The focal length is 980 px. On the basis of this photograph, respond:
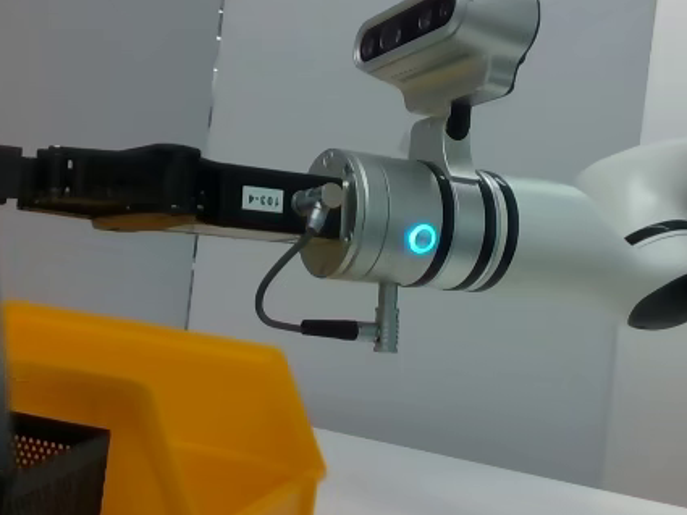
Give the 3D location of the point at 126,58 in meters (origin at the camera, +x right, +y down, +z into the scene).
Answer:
(-0.176, -0.162, 0.794)

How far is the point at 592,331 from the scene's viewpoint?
91.2 cm

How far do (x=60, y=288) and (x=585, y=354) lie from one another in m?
0.471

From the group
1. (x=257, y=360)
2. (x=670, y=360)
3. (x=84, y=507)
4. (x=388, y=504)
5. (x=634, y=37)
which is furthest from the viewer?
(x=670, y=360)

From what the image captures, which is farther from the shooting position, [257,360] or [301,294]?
[301,294]

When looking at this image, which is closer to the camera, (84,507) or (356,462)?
(84,507)

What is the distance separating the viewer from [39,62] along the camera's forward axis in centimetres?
69.4

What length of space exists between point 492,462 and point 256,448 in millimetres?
439

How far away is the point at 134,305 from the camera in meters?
0.856

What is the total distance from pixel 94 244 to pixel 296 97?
0.833 ft

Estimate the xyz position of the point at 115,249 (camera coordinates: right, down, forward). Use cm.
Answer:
(-18.9, -0.7, 81.4)

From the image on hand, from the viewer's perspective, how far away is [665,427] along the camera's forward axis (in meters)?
2.680

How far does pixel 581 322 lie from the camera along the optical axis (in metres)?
0.913

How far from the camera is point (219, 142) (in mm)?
936

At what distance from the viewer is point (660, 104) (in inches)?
102.89

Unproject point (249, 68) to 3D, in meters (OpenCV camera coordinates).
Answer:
(-0.090, -0.181, 0.932)

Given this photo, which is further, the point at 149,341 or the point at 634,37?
the point at 634,37

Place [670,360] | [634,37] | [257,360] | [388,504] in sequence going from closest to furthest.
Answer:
[257,360] < [388,504] < [634,37] < [670,360]

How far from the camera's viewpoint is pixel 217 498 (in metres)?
0.539

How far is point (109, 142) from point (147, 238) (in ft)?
0.346

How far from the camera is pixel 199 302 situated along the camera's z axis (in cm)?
94.2

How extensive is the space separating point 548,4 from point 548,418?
38.4cm

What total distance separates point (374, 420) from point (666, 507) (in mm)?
278
